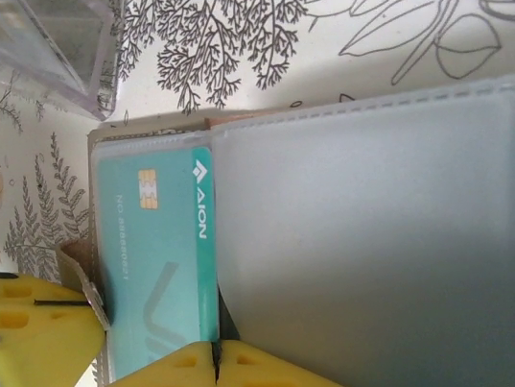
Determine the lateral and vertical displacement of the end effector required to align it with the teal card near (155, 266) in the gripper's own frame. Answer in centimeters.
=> left 1.7 cm and up 1.4 cm
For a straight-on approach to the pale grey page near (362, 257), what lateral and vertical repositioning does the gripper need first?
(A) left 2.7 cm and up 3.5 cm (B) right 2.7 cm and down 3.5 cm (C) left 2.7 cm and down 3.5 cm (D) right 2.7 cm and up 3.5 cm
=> D
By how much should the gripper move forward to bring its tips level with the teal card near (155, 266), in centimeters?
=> 2.1 cm
